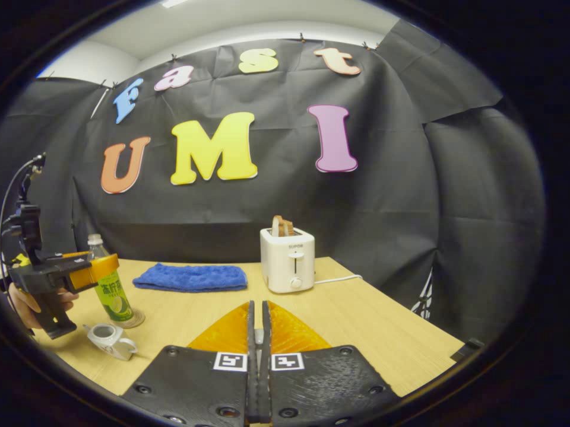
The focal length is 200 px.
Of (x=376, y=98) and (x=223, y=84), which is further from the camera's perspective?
(x=223, y=84)

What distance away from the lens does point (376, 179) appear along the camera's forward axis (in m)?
0.625

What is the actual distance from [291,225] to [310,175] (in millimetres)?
233

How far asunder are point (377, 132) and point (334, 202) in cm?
35.9

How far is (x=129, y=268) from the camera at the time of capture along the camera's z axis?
52.6 cm

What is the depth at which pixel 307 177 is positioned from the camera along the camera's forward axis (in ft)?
2.115

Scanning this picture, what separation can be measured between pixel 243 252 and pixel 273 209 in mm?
210

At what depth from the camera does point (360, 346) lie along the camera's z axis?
0.221 meters

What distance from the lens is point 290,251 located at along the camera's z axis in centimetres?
43.2

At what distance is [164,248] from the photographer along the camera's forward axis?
0.631 metres

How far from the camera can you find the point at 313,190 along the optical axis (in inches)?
25.62

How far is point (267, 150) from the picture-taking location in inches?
25.74

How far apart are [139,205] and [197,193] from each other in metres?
0.277

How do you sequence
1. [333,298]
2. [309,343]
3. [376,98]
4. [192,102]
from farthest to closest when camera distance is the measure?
[192,102] > [376,98] > [333,298] > [309,343]

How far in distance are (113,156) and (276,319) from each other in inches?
41.57

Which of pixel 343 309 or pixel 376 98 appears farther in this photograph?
pixel 376 98

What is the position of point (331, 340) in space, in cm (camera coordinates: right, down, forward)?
(8.7, 24.1, 25.1)

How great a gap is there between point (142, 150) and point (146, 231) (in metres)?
0.417

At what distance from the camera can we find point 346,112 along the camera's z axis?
24.14 inches

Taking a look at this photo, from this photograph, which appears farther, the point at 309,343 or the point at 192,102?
the point at 192,102

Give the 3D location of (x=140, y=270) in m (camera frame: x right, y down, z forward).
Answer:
(-0.527, 0.240, 0.527)

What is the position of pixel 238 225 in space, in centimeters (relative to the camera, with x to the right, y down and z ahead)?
(-16.3, 4.6, 65.4)

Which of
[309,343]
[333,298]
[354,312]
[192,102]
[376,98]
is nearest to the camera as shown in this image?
[309,343]
